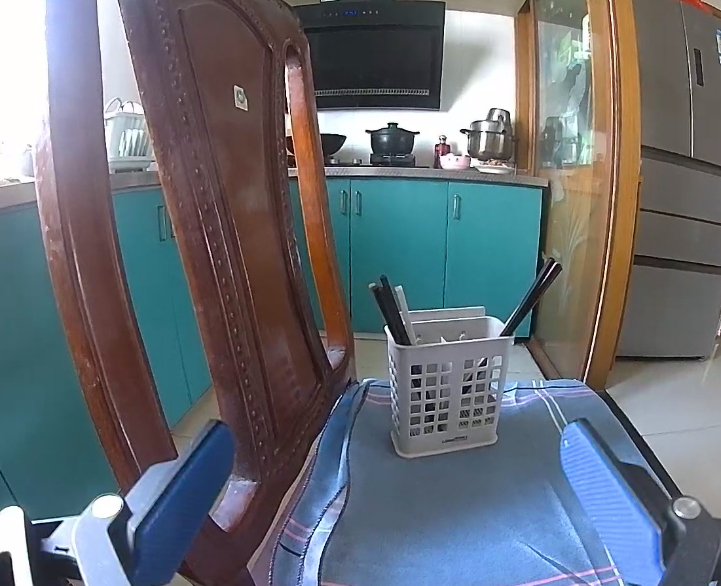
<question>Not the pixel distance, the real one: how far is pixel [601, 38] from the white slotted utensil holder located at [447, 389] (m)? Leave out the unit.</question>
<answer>1.220</answer>
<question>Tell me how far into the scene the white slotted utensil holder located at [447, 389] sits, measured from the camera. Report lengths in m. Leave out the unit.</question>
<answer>0.441</answer>
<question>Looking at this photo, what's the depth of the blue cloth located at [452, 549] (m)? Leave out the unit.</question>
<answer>0.313</answer>
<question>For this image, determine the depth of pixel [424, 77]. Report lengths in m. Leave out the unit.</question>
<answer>1.815</answer>
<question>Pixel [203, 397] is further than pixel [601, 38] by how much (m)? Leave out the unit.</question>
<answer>0.401</answer>
